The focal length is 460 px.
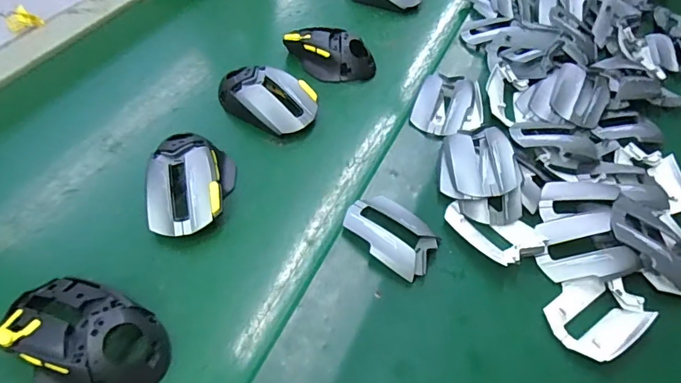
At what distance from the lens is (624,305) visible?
0.36 meters

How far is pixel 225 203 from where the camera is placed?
409 millimetres

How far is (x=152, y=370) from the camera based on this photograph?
30.9 cm

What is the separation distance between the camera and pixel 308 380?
316 millimetres

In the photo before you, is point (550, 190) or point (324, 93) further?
point (324, 93)

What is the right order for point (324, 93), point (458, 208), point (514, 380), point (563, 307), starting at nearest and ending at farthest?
point (514, 380) → point (563, 307) → point (458, 208) → point (324, 93)

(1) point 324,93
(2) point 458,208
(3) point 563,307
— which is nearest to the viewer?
(3) point 563,307

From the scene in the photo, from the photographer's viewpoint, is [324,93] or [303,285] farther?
[324,93]

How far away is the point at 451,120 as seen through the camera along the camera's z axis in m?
0.47

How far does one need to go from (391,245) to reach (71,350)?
23.3cm

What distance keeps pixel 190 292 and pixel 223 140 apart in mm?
163

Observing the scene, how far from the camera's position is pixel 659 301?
0.36 m

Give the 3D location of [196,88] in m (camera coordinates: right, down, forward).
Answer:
(-0.159, -0.113, 0.509)

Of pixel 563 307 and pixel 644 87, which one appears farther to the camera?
pixel 644 87

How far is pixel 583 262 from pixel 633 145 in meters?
0.17

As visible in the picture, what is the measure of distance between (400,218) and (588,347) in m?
0.17

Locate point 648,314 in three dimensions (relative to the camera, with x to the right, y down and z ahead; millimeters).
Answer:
(236, 94, 353)

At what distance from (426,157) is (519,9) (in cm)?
30.8

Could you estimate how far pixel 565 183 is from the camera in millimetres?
423

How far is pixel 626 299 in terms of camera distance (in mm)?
363

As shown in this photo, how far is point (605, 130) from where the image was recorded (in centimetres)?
48.5

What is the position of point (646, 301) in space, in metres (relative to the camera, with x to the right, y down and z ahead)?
(0.241, 0.087, 0.362)
